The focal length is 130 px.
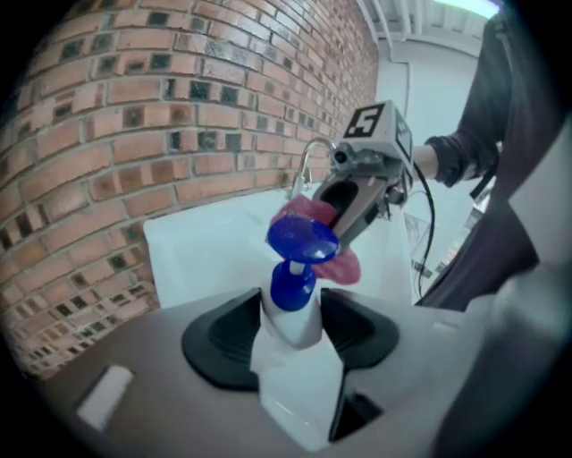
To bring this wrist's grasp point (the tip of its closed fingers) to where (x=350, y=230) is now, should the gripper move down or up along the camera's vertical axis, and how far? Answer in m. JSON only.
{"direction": "up", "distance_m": 0.049}

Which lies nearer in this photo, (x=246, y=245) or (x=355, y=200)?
(x=355, y=200)

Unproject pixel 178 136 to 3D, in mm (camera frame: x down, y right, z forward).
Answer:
(-199, -238, 217)

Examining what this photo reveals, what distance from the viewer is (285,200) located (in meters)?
0.526

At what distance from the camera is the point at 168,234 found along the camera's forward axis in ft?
0.841

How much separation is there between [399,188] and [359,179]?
0.167 ft

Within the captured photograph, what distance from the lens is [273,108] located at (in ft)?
1.164

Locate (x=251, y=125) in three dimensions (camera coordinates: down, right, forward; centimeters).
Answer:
(-29.5, -10.2, 33.6)

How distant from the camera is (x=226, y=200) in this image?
38.9 cm

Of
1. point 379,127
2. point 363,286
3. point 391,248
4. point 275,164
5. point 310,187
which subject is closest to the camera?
point 379,127

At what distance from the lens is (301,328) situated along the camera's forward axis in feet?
0.251

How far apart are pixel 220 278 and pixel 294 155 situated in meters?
0.522

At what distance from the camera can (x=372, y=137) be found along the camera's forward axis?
0.376ft

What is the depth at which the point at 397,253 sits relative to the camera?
0.348m

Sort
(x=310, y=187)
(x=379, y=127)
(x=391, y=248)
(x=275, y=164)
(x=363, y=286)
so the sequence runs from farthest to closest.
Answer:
(x=310, y=187) > (x=275, y=164) > (x=391, y=248) > (x=363, y=286) > (x=379, y=127)

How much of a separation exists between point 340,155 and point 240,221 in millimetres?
294

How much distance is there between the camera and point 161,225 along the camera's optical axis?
25.1cm

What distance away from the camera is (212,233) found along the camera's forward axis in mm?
304

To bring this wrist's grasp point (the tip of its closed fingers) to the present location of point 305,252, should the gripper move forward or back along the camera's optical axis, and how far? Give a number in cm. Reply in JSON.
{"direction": "back", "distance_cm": 4.4}

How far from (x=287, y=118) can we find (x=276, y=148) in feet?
0.402

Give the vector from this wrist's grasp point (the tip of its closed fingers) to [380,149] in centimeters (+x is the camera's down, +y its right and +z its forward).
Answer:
(-13.6, 9.3, 0.7)

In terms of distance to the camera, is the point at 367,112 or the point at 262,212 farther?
the point at 262,212

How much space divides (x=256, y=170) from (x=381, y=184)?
1.281 ft

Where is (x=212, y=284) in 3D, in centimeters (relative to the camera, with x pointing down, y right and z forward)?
(10.4, -13.3, 21.4)

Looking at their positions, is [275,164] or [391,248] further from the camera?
[275,164]

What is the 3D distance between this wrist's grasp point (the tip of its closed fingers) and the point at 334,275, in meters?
0.068

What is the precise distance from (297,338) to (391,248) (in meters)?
0.440
